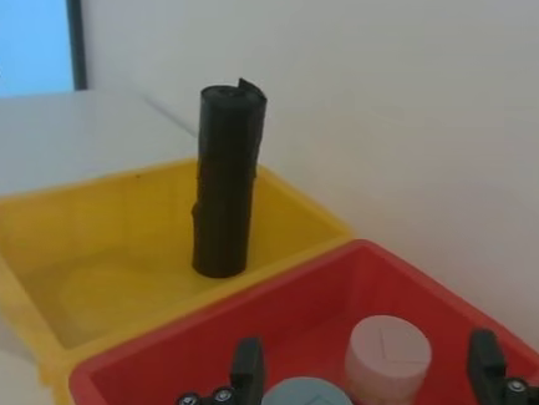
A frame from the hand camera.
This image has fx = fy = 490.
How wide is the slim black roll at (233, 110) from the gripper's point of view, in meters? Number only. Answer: 0.041
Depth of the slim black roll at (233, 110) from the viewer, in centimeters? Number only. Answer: 33.6
